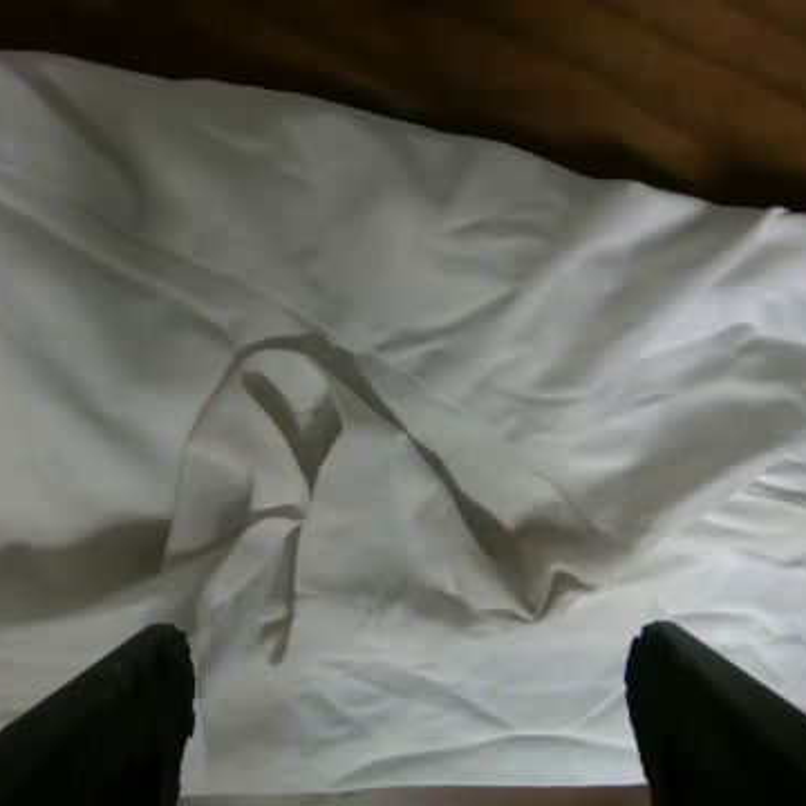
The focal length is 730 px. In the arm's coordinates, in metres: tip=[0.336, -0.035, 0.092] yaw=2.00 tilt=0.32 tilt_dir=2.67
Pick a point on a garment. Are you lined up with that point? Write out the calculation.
Garment: at (220, 359)
Spot straight below the gripper: (319, 458)
Offset right in the picture: about -0.022 m
Offset up in the picture: about 0.024 m
Picture right, in the arm's axes = (cos(yaw), sin(yaw)) = (cos(2.00), sin(2.00)) = (-0.416, 0.909)
Picture up, in the arm's axes = (-sin(yaw), cos(yaw)) = (-0.909, -0.416)
Move = offset right * picture right + offset up * picture up = -0.022 * (-0.416, 0.909) + 0.024 * (-0.909, -0.416) = (-0.013, -0.030) m
Target = tip + move = (0.336, -0.035) + (-0.013, -0.030) = (0.323, -0.065) m
Length of the move = sqrt((-0.013)^2 + (-0.030)^2) = 0.033 m
Lined up (within 0.02 m)? 0.033 >= 0.02, so no
